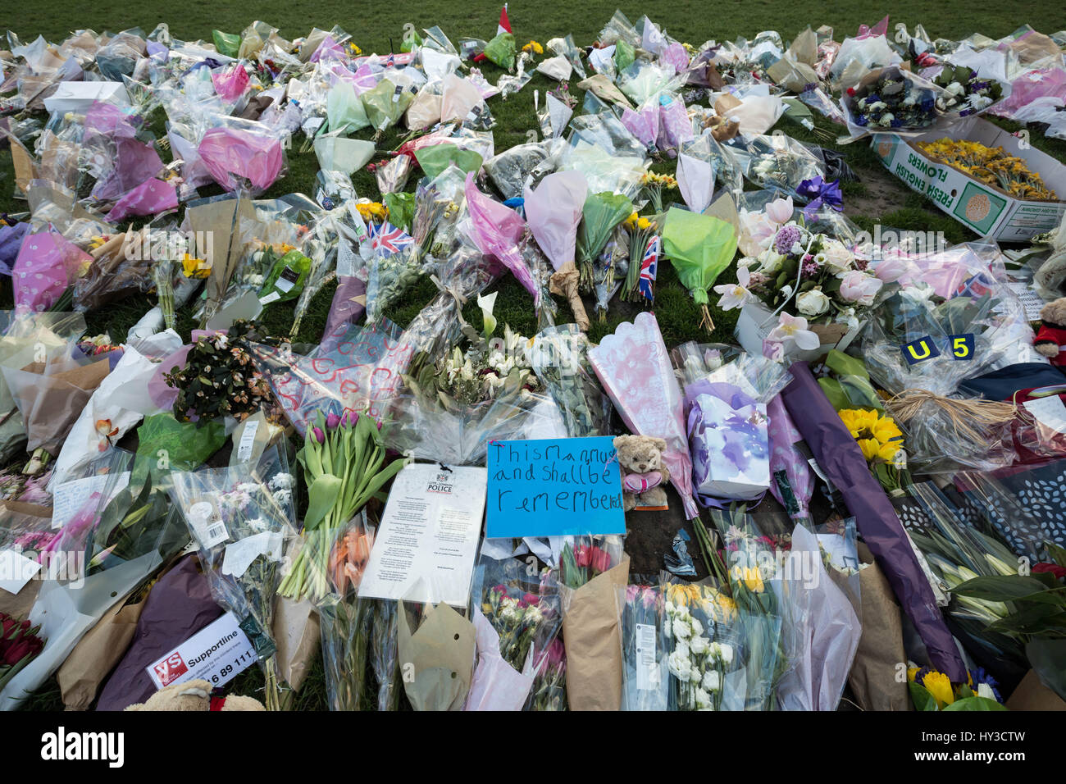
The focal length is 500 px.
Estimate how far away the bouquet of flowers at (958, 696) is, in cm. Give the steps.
Endpoints: (907, 669), (1005, 709)
Actual size ≈ 35.2 cm
Size in pixels = √((1005 - 907)² + (709 - 669)²) = 106 px
Distance from the camera = focal length × actual size / size in pixels = 500 × 35.2 / 106 = 166.0 cm
